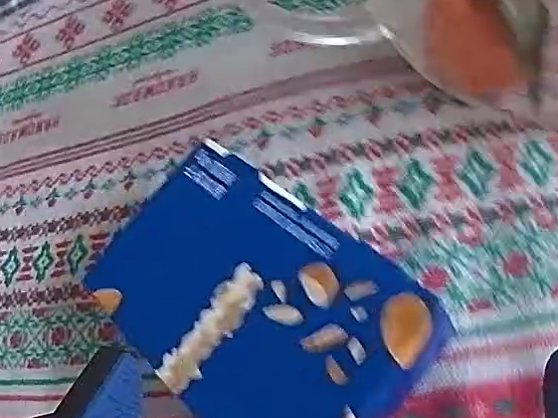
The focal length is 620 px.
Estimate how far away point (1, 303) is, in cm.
21.0
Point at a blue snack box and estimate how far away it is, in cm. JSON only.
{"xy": [292, 339], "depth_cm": 14.1}
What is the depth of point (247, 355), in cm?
14.2
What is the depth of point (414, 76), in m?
0.202
